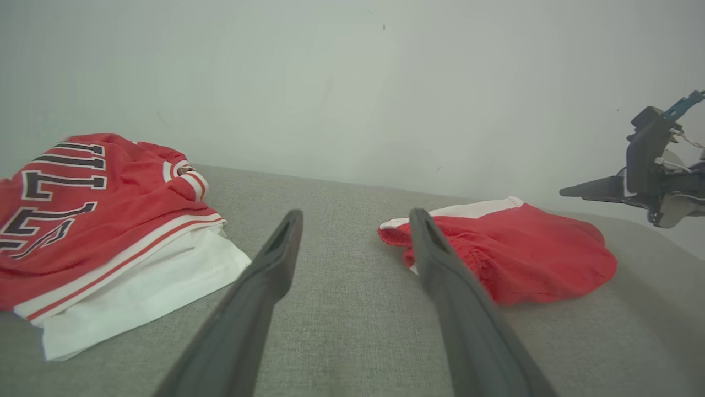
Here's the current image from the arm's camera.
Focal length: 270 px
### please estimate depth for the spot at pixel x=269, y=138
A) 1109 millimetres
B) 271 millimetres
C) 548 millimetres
C

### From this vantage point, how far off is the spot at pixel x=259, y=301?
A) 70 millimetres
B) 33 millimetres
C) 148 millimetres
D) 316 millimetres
A

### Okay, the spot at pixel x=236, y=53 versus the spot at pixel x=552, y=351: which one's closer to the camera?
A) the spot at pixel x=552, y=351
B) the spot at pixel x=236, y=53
A

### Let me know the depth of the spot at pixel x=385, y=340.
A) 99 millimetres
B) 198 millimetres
B

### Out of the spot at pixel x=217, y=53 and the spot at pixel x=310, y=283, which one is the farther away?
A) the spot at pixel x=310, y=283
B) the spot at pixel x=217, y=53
B

